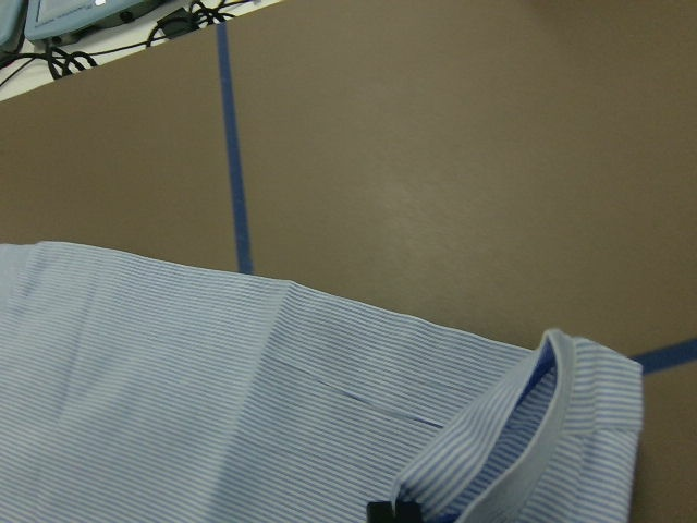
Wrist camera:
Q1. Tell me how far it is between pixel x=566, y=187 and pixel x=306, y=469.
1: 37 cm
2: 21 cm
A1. 2: 21 cm

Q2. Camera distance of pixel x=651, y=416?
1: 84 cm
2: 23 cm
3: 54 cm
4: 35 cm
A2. 2: 23 cm

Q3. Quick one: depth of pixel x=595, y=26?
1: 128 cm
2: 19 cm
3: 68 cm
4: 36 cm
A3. 4: 36 cm

